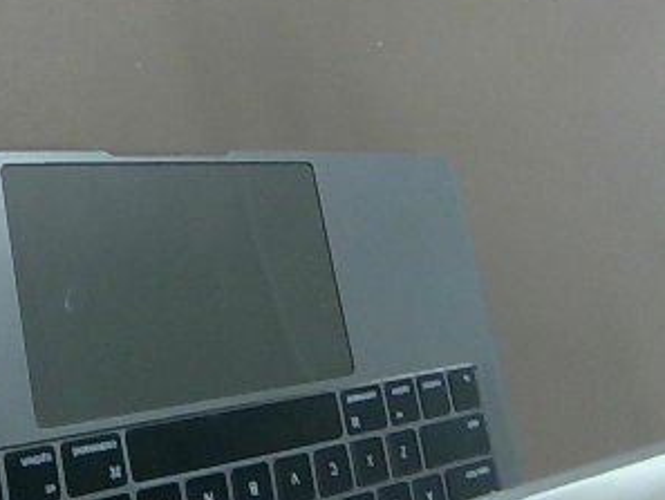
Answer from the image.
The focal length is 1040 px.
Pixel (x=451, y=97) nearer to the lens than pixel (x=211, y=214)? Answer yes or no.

no

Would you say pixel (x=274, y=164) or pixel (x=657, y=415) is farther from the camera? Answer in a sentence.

Of pixel (x=274, y=164) and pixel (x=657, y=415), the camera is farther from pixel (x=657, y=415).

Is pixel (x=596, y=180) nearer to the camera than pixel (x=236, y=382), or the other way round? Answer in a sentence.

Pixel (x=236, y=382) and pixel (x=596, y=180) differ in depth, and the closer of them is pixel (x=236, y=382).

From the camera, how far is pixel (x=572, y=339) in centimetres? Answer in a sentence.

In this image, the depth of pixel (x=572, y=339) is roughly 51.7cm.

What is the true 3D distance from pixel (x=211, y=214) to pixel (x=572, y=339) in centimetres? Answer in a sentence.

A straight line from pixel (x=211, y=214) to pixel (x=572, y=339) would be 21.6cm long.

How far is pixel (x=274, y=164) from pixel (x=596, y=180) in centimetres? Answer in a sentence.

The direct distance between pixel (x=274, y=164) and pixel (x=596, y=180) works out to 22.4cm.

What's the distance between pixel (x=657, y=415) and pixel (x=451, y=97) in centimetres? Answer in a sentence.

A string stretched from pixel (x=657, y=415) to pixel (x=451, y=97) would measure 19.2cm.

